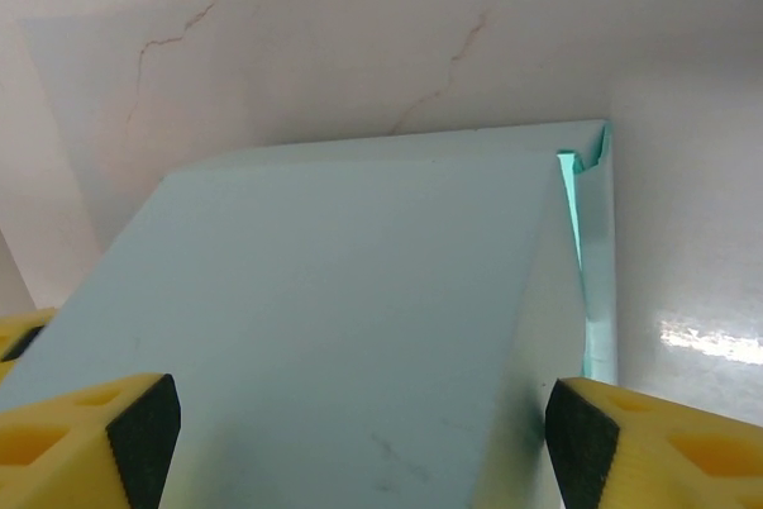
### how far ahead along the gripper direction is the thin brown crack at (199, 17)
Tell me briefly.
About 6.7 in, forward only.

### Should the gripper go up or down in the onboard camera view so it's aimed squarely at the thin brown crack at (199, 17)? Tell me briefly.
Needs to go up.

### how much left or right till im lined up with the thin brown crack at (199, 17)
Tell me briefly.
2.9 in left to line up with the thin brown crack at (199, 17).

